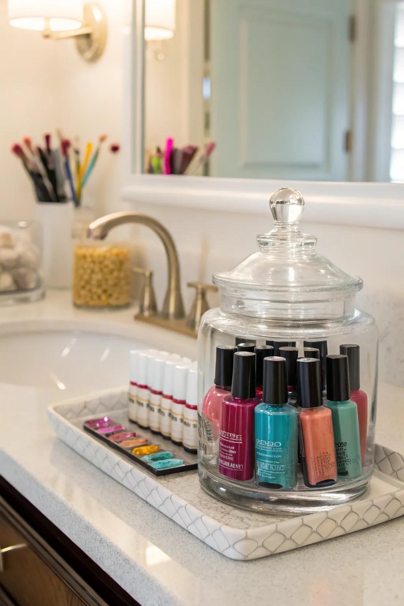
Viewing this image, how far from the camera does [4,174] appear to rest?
178 centimetres

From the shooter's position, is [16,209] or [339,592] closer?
[339,592]

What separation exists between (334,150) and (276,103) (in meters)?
0.18

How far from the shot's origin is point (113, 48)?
1.62 metres

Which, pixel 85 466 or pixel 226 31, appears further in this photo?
pixel 226 31

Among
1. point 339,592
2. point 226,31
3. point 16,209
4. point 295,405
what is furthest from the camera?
point 16,209

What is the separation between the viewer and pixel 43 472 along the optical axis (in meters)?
0.70

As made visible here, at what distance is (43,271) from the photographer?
162 cm

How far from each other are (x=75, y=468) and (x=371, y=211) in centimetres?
53

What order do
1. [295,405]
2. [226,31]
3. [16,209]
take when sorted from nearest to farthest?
[295,405] → [226,31] → [16,209]

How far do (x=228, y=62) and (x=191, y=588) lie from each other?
991mm

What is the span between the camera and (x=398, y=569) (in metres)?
0.52

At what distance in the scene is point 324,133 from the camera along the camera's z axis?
1037 millimetres

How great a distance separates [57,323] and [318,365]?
2.86 feet

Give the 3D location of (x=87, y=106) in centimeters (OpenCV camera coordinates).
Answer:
(-29, -50, 173)

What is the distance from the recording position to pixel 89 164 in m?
1.70

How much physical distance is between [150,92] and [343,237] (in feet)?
2.06

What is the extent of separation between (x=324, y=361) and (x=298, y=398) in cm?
7

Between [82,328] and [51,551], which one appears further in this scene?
[82,328]

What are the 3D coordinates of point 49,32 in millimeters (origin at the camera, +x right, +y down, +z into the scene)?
(-365, -646, 1629)

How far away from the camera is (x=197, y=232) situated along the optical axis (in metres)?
1.38

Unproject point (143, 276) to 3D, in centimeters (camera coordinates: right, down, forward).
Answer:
(-12, -5, 140)

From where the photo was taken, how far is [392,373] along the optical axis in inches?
37.8
